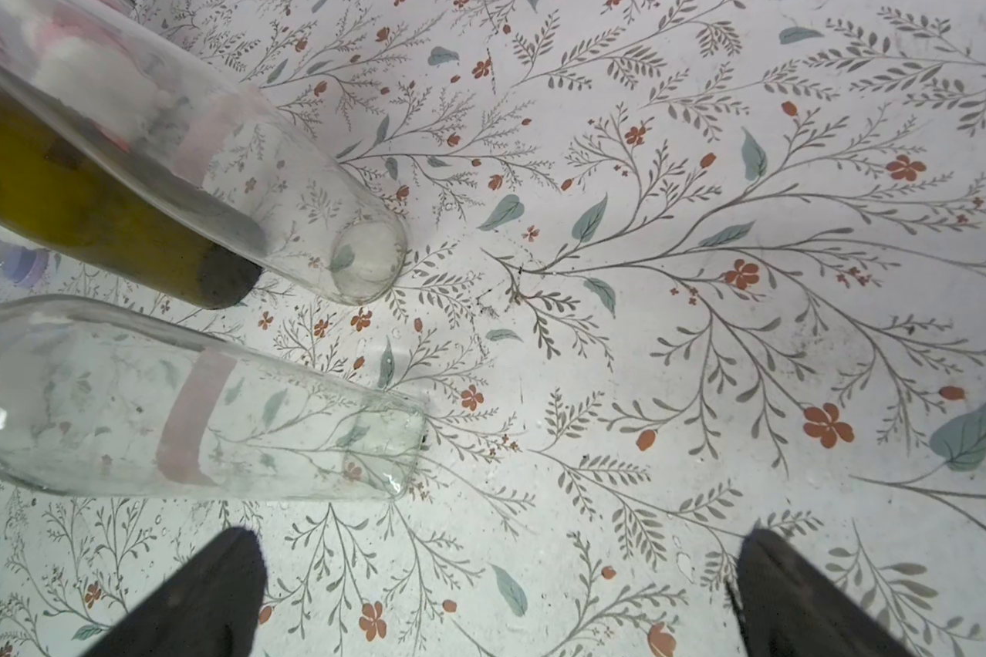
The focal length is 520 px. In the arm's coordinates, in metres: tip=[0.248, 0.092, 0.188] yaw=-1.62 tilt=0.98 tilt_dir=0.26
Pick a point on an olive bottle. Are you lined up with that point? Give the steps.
Olive bottle: pixel (6, 160)
Where the gripper would land if lowered straight down: (660, 548)
Offset right in the image ≈ -0.308 m
Offset up in the image ≈ 0.177 m
Image right, in the arm's axes = (cos(yaw), sin(yaw)) = (cos(-1.62), sin(-1.62)) = (-0.049, -0.999)
Image up, in the arm's axes = (-sin(yaw), cos(yaw)) = (0.999, -0.049)
Move = offset right × image right + offset up × image up = -0.308 × (-0.049, -0.999) + 0.177 × (0.999, -0.049) = (0.192, 0.299) m
Goal = tip + move = (0.248, 0.092) + (0.192, 0.299) = (0.440, 0.391) m
Distance to move = √(0.192² + 0.299²) = 0.355 m
Lined up (within 0.02 m)? 0.355 ≥ 0.02, so no
